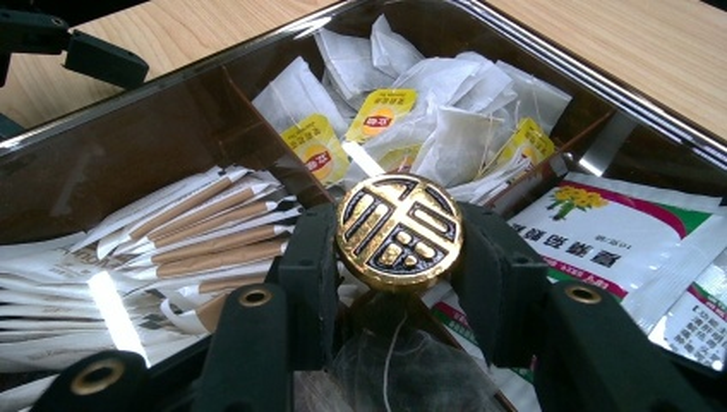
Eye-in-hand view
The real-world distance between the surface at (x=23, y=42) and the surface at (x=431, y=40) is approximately 0.219 meters.
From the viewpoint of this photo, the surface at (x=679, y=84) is 0.247 meters away.
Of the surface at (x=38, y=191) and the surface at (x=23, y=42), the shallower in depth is the surface at (x=38, y=191).
